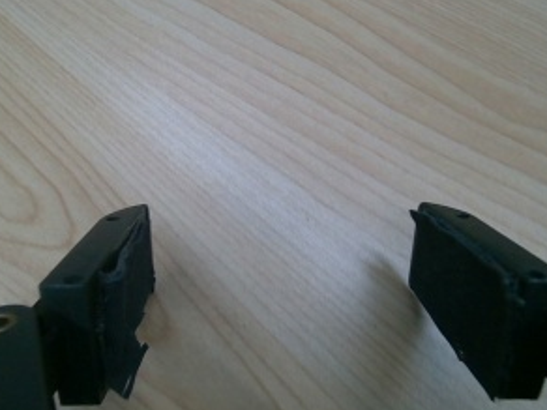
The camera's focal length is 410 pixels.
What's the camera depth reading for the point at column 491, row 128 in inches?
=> 5.5 inches
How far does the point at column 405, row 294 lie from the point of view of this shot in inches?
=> 4.4 inches
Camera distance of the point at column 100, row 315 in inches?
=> 2.5 inches
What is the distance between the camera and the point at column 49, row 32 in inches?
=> 5.7 inches
